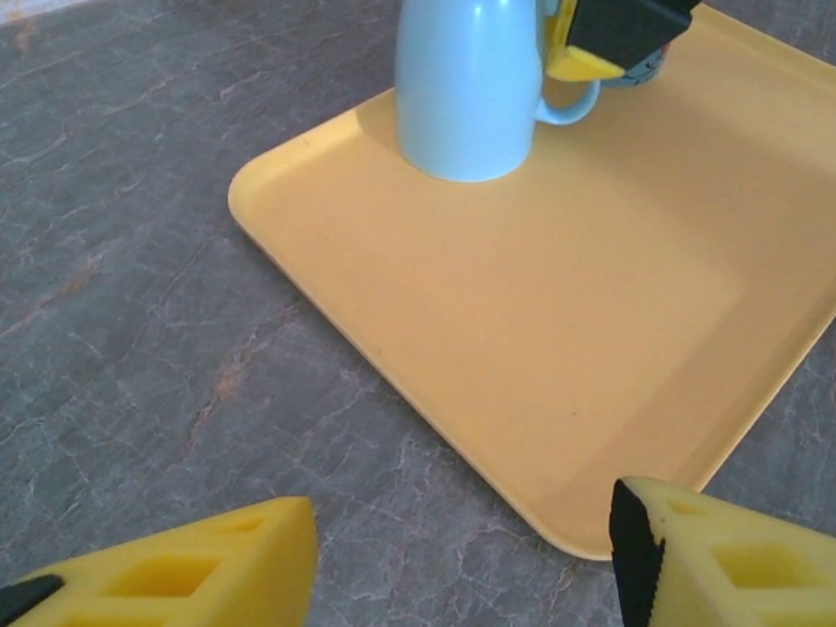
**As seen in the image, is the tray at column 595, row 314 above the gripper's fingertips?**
Yes.

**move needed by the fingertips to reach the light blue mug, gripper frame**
Looks like 0.6cm right, 7.7cm up and 22.3cm forward.

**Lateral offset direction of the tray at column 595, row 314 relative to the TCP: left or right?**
I'm going with right.

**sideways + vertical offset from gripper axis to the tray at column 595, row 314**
Shift 6.5cm right and 5.7cm down.

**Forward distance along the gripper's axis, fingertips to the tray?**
Still 17.9cm.

